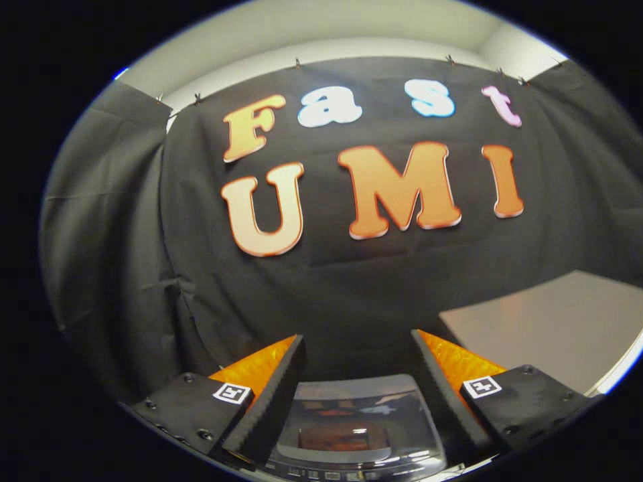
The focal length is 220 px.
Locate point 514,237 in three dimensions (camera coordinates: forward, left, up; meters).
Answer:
(0.531, -0.671, 0.016)

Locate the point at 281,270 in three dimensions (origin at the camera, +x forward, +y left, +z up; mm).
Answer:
(679, 130, -108)

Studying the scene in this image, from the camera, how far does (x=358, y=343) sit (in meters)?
0.665

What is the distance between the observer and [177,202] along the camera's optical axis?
727 millimetres

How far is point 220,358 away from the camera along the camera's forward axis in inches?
26.65

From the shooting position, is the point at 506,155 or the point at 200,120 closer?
the point at 506,155

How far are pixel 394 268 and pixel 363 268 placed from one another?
0.094 meters

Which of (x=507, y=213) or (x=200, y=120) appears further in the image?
(x=200, y=120)

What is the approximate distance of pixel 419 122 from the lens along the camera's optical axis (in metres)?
0.560

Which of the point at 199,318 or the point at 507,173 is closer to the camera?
the point at 507,173

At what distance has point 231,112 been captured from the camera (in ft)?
2.303

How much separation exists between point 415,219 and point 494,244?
1.027 ft

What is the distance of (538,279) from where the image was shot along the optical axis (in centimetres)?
51.4

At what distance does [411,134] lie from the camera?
1.854ft

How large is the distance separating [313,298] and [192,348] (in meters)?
0.552

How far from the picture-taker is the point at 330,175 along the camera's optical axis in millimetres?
615

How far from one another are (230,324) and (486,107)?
145.5 centimetres
